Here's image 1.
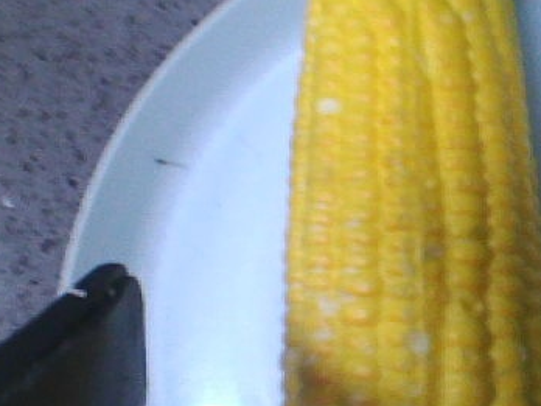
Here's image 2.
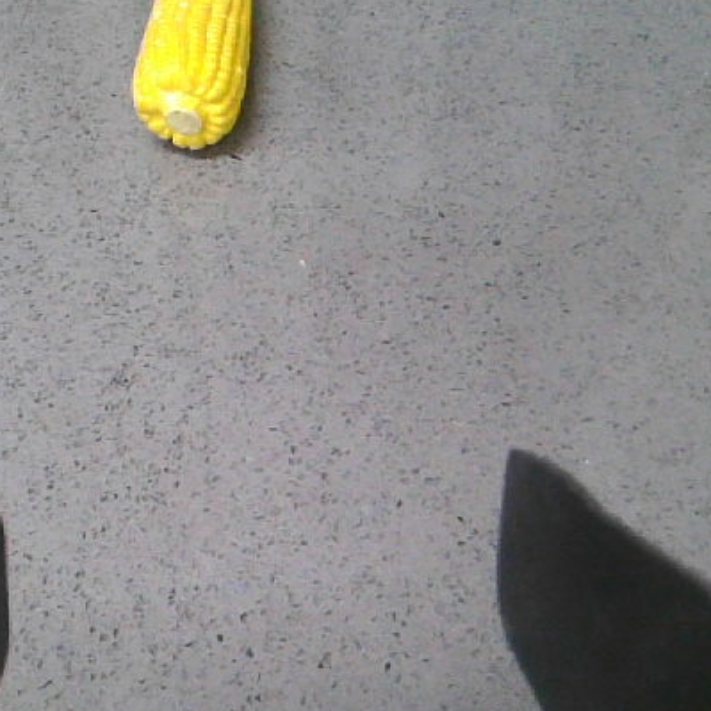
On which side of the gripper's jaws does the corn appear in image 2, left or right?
Left
